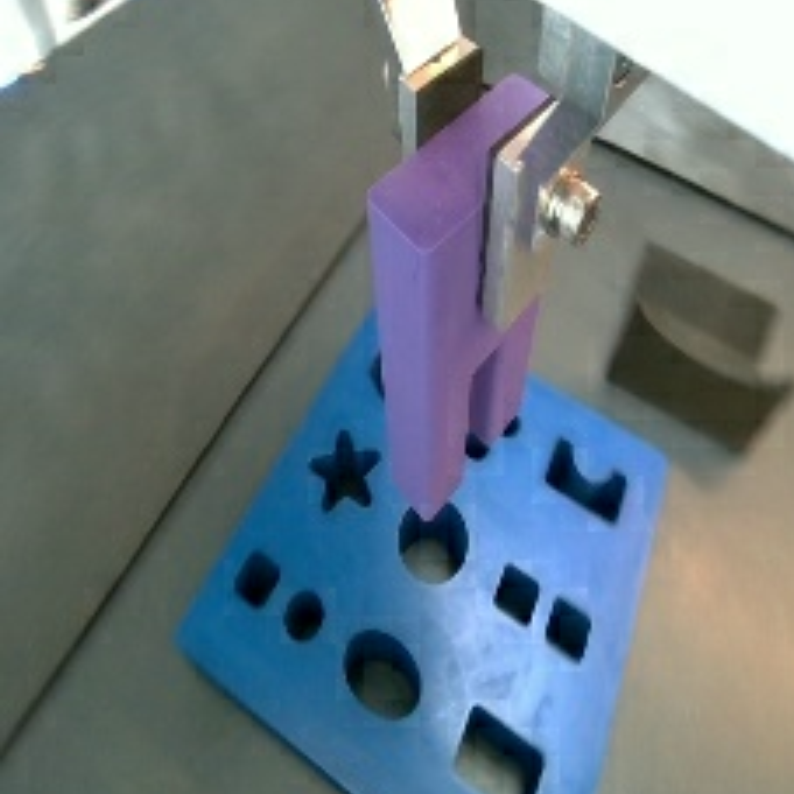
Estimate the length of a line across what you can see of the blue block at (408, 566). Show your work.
Physical span ≈ 22.7 cm
Opposite edges: (266, 481), (617, 691)
Span in pixels = √((617 - 266)² + (691 - 481)²) = 409 px
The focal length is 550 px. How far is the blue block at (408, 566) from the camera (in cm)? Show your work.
Depth = focal length × physical span / span in pixels = 550 × 22.7 / 409 = 30.5 cm
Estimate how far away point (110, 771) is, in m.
0.312
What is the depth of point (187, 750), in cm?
31.9
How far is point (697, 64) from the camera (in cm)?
6.9
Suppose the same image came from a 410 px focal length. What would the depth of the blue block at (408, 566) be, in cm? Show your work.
Depth = focal length × physical span / span in pixels = 410 × 22.7 / 409 = 22.8 cm
